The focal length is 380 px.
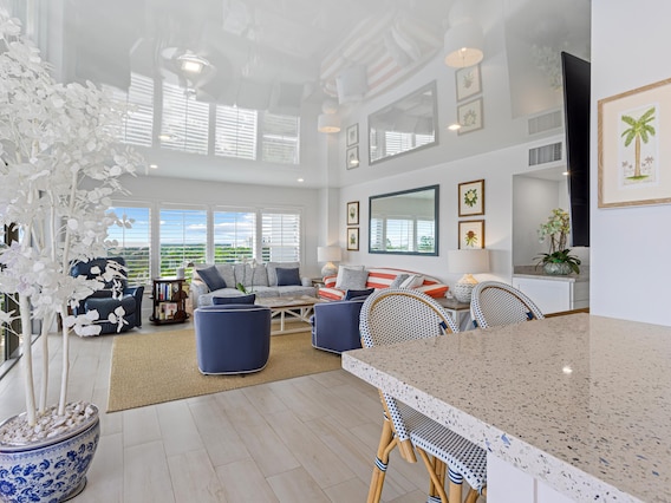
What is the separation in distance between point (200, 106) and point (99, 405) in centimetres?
334

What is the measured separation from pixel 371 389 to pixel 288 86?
3100 millimetres

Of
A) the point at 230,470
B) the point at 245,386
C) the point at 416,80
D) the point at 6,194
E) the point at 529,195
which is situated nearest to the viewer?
the point at 6,194

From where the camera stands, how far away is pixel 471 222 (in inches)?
204

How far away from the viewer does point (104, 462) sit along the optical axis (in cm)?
215

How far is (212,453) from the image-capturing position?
224 centimetres

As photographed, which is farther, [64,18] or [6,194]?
[64,18]

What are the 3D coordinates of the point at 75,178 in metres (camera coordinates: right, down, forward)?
(-1.25, -0.35, 1.78)

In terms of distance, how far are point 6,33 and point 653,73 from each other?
103 inches

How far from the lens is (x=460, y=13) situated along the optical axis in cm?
284

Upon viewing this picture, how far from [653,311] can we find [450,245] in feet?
13.3

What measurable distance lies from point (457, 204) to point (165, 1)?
4198 millimetres

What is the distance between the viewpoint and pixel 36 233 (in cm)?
179

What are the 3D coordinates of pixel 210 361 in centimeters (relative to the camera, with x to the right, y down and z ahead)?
(-117, 104, 353)

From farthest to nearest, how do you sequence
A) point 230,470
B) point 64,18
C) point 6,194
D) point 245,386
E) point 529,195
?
point 529,195, point 245,386, point 64,18, point 230,470, point 6,194

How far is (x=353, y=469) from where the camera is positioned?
82.9 inches

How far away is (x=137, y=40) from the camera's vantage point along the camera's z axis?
3.01 m

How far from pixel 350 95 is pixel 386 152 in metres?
1.39

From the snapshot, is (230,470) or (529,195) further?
(529,195)

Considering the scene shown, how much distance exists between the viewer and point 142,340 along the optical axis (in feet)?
15.9

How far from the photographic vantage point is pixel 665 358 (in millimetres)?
994

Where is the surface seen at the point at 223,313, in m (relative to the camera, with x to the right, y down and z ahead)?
(-1.03, 0.57, 3.47)

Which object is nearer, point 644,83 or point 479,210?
point 644,83
